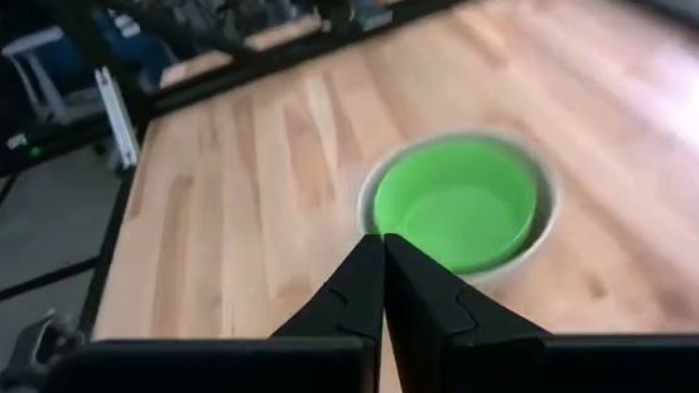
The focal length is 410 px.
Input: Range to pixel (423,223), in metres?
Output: 0.357 metres.
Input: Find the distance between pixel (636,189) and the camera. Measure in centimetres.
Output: 35.1 centimetres.
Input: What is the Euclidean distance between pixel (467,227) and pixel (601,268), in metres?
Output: 0.104 metres.
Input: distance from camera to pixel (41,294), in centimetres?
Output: 179.2 centimetres.
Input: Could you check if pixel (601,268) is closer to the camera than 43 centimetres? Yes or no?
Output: Yes.
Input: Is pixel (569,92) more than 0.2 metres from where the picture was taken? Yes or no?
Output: Yes.
